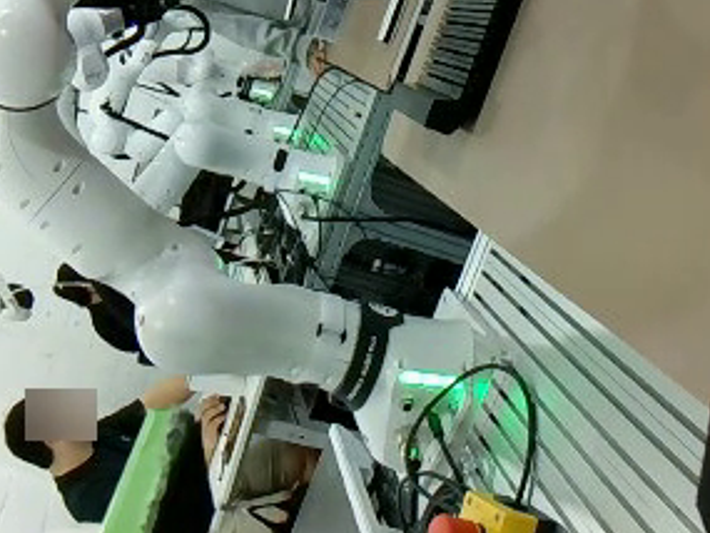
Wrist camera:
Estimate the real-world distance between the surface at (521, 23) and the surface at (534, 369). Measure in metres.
0.358 metres

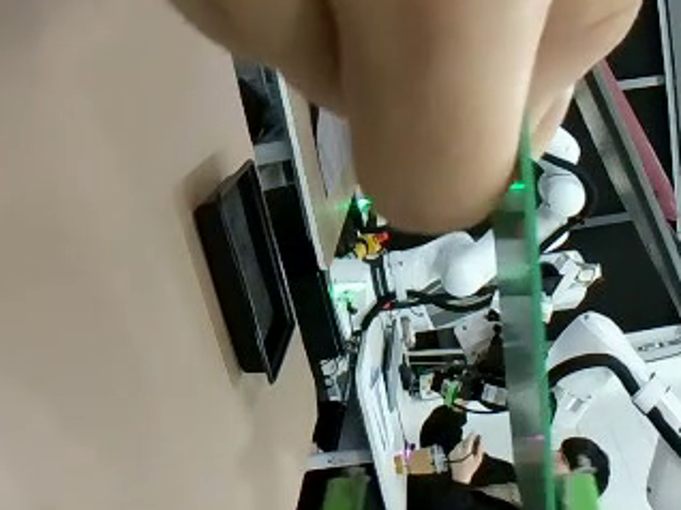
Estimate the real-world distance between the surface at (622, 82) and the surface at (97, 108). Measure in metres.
4.634 metres

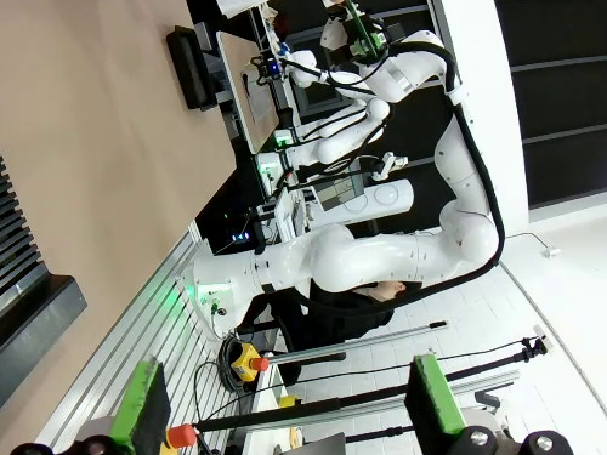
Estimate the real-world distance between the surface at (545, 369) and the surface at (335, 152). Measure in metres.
2.406 metres

